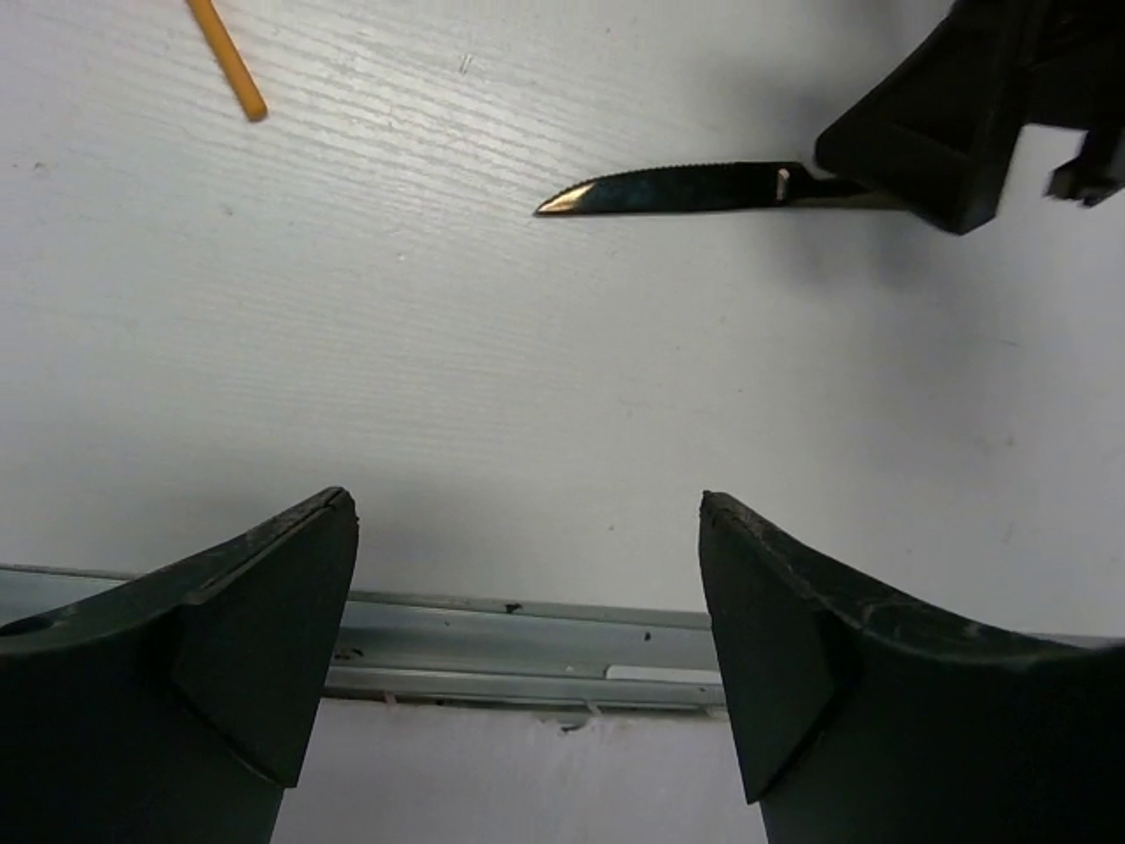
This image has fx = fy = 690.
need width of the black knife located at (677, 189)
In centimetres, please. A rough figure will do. 2 cm
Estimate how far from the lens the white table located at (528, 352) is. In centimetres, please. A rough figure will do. 27 cm
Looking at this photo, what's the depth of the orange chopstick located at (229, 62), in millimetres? 222 mm
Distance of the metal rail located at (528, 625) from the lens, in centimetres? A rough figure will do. 30 cm
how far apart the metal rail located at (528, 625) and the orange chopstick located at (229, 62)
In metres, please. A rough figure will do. 0.24 m
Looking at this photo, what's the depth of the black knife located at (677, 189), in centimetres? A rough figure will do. 28 cm
